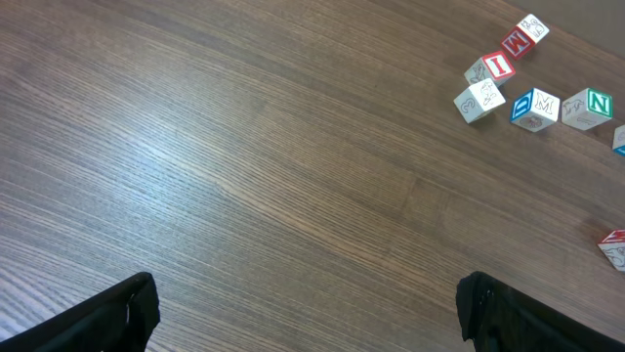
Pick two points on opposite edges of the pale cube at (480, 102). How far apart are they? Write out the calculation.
True size ≈ 3.3 cm
Edges: (469, 86), (488, 114)
Size in pixels = sqrt((488 - 469)^2 + (114 - 86)^2) = 34 px
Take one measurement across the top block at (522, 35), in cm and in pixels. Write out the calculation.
True size ≈ 2.9 cm
Edges: (515, 27), (533, 46)
Size in pixels = sqrt((533 - 515)^2 + (46 - 27)^2) = 26 px
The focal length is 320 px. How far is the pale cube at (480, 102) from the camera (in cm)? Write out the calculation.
Distance from the camera = focal length * true size / size in pixels = 320 * 3.3 / 34 = 31.1 cm
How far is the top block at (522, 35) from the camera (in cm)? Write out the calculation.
Distance from the camera = focal length * true size / size in pixels = 320 * 2.9 / 26 = 35.7 cm
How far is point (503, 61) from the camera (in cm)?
33.4
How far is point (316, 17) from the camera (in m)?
0.35
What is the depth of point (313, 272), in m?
0.27
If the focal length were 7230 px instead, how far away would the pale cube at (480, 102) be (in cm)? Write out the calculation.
Distance from the camera = focal length * true size / size in pixels = 7230 * 3.3 / 34 = 701.7 cm
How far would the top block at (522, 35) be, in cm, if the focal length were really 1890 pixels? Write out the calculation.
Distance from the camera = focal length * true size / size in pixels = 1890 * 2.9 / 26 = 210.8 cm
